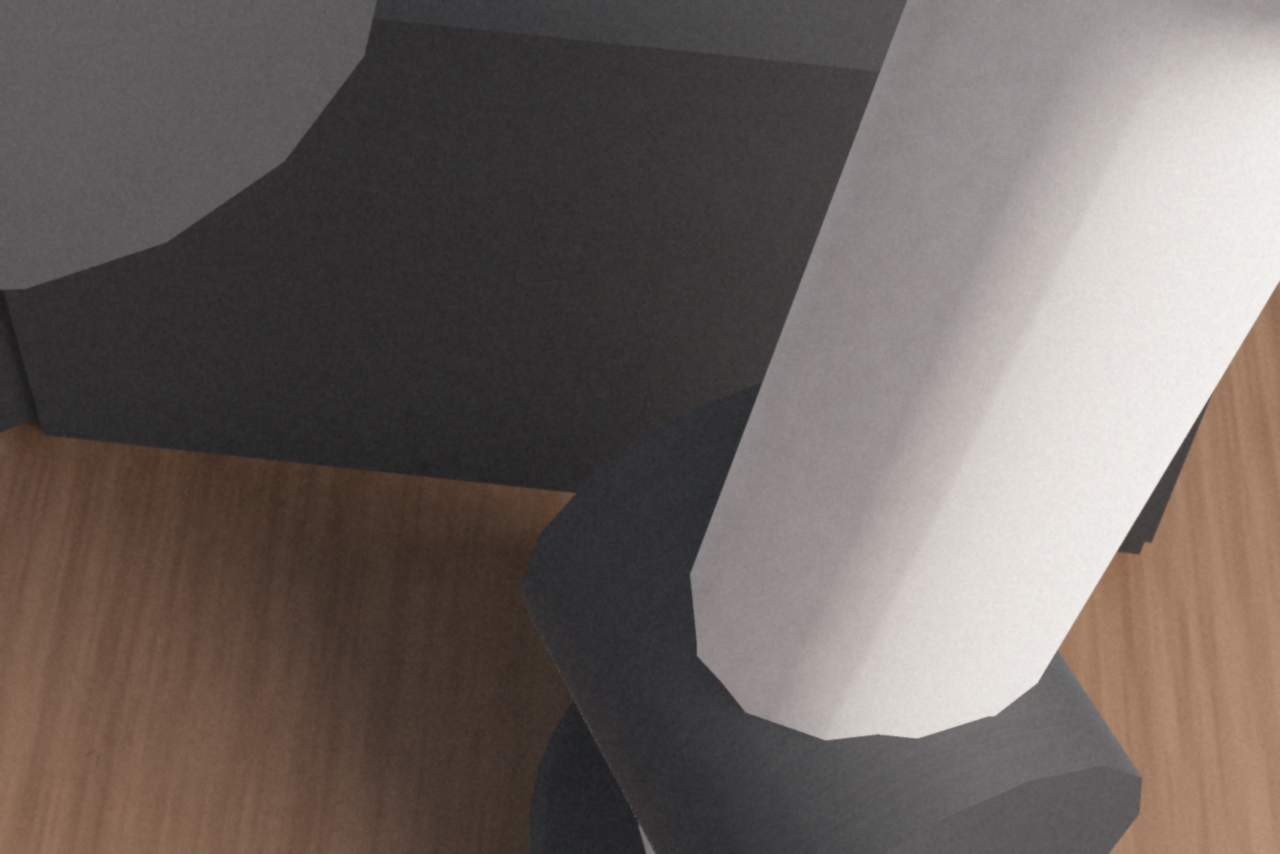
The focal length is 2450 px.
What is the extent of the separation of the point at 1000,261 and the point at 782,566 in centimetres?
10.1

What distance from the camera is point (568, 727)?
24.25 inches

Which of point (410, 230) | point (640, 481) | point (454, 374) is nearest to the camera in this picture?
point (640, 481)

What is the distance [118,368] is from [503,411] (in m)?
0.106

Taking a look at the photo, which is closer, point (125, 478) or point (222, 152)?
point (222, 152)

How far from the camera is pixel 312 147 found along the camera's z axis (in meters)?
0.585

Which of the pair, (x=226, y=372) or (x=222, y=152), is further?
(x=226, y=372)

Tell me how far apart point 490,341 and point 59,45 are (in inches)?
12.23

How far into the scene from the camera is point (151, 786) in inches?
25.20

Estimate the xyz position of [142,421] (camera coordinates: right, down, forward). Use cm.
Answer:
(-14.0, -0.2, 69.0)

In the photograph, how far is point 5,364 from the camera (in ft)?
2.217

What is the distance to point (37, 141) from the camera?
0.347 m

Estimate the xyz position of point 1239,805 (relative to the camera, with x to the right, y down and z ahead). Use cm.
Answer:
(15.9, 10.0, 65.0)

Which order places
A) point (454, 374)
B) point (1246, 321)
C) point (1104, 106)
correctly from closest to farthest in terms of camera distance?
point (1104, 106) → point (1246, 321) → point (454, 374)

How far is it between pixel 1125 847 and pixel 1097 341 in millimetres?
279

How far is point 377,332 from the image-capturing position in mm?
643

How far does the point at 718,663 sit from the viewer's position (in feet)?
1.657

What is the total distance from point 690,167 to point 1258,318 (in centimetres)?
24.4

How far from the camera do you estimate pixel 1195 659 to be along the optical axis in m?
0.675

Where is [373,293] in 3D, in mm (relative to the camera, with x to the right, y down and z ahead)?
(-68, -34, 630)

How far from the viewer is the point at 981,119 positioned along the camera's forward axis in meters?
0.378

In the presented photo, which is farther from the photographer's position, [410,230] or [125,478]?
[125,478]

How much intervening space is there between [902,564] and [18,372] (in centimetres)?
32.3
